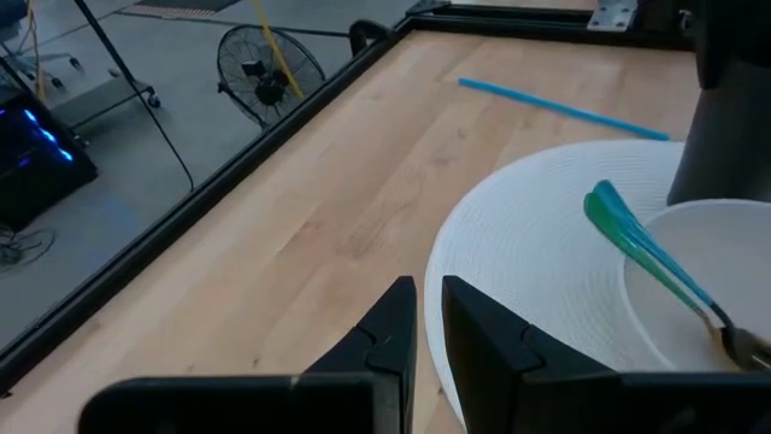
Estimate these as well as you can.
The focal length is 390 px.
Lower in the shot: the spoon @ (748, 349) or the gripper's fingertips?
The spoon @ (748, 349) is lower in the shot.
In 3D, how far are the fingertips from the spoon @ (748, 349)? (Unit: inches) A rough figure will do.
Estimated at 9 inches.
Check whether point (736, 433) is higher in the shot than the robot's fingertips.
No.
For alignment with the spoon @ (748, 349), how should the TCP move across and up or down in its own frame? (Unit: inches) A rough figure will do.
It's 8 inches right and 4 inches down in the gripper's frame.
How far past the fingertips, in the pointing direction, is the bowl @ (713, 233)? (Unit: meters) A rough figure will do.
Around 0.13 meters forward.
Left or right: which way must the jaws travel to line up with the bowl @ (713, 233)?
Right!
